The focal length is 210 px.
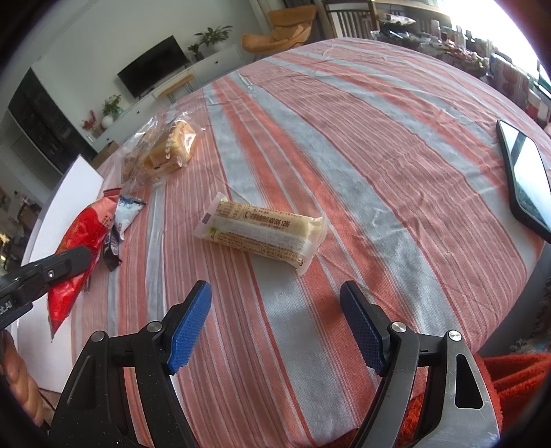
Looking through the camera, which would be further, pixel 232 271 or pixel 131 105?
pixel 131 105

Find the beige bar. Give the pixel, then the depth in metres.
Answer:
(261, 231), 0.140 metres

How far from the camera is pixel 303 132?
207 millimetres

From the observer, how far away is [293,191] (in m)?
0.169

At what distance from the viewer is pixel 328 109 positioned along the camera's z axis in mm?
219

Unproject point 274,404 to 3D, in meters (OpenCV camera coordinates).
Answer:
(0.001, 0.102, 0.092)

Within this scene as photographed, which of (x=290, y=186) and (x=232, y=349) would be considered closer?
(x=232, y=349)

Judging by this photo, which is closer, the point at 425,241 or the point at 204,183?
the point at 425,241

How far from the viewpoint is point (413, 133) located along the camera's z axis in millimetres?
160

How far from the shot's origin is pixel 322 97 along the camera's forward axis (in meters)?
0.240

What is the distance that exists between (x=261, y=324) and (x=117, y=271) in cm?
19.1

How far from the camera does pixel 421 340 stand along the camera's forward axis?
61 millimetres

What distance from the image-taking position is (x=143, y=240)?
20.7 cm

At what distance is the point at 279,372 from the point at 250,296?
53mm

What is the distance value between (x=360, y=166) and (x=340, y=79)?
0.210 meters

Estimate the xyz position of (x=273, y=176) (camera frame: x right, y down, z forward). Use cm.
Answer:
(0.1, -4.5, 18.6)

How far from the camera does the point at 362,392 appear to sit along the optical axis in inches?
3.23

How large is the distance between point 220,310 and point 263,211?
7.6 centimetres
